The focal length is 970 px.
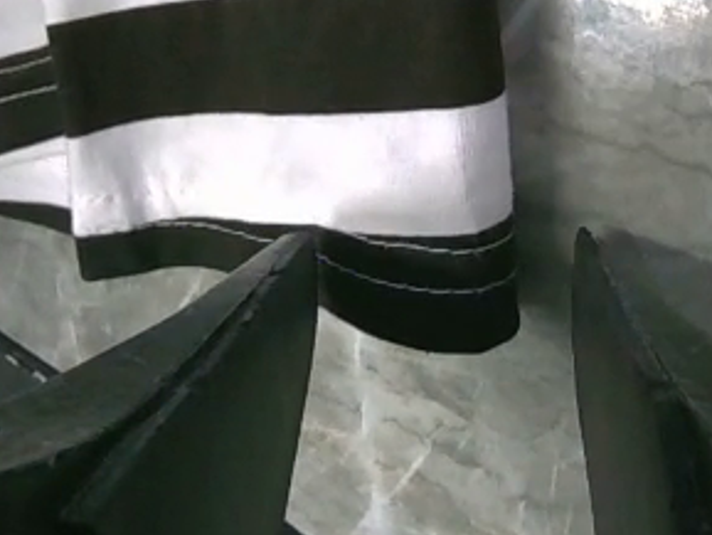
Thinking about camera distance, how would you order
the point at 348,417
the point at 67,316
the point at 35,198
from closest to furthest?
the point at 348,417 → the point at 35,198 → the point at 67,316

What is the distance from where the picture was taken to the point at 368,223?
14.9 centimetres

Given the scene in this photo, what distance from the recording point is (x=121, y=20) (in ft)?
0.545

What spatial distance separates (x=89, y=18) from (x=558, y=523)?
119 mm

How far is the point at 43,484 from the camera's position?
0.064m

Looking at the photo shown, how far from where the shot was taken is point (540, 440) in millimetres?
169

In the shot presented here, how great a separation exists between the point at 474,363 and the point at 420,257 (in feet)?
0.115

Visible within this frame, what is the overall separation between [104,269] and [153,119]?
0.103ft

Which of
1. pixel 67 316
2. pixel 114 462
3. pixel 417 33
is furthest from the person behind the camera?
pixel 67 316

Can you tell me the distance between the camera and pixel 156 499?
0.274ft

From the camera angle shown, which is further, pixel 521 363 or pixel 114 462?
pixel 521 363

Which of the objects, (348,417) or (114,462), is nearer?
(114,462)

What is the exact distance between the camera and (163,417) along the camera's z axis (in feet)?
0.280

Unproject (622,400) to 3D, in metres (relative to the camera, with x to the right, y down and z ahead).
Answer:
(0.026, 0.013, 0.095)

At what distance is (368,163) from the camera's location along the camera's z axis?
0.477 ft

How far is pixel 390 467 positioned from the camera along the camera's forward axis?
0.196m

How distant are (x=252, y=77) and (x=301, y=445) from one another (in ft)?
0.282

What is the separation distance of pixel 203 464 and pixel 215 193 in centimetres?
8.0

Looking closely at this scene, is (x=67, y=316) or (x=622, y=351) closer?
(x=622, y=351)

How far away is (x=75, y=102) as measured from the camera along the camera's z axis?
17.4cm

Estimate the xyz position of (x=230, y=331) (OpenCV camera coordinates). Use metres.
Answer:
(-0.013, 0.007, 0.107)

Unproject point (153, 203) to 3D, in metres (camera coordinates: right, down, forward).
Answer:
(-0.035, -0.012, 0.177)

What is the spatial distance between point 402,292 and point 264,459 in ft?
0.125
